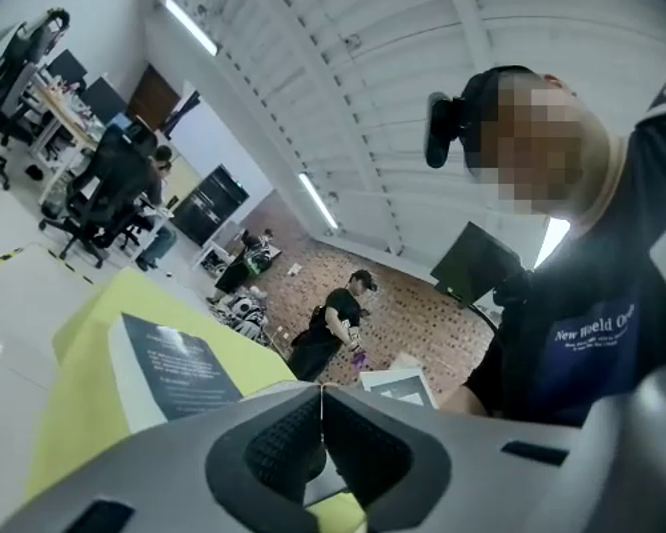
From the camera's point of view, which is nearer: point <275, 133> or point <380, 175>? Point <380, 175>.
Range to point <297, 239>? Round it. 537 cm.
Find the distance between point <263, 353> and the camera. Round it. 63 cm.
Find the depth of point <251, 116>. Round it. 299 cm.
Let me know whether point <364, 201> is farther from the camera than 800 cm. No.
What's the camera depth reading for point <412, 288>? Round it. 301 cm.
